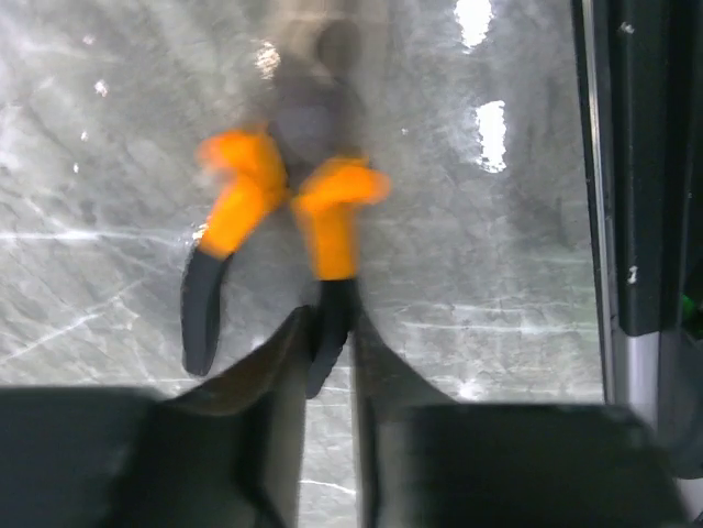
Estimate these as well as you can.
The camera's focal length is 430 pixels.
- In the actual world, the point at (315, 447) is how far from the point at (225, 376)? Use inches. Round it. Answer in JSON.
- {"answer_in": 5}
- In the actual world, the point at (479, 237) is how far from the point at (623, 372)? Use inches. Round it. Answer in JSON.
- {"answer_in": 3}
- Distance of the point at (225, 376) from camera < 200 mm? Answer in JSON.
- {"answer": true}
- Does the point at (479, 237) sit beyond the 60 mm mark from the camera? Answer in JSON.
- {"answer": true}
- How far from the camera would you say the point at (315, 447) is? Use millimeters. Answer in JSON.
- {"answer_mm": 192}
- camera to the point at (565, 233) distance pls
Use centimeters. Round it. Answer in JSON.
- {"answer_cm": 13}
